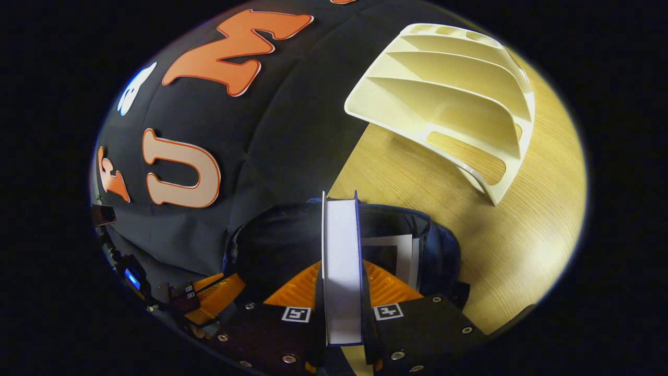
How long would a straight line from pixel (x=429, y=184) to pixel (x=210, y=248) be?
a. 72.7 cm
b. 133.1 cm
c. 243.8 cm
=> a.
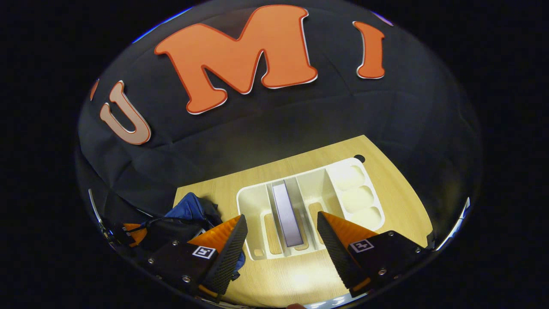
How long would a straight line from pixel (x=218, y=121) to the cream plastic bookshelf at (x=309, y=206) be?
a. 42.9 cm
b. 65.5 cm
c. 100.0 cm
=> a.
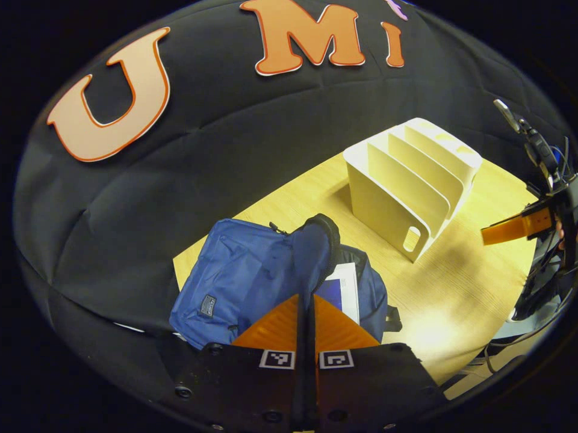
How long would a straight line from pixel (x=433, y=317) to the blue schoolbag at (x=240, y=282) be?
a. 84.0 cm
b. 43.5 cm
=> b.
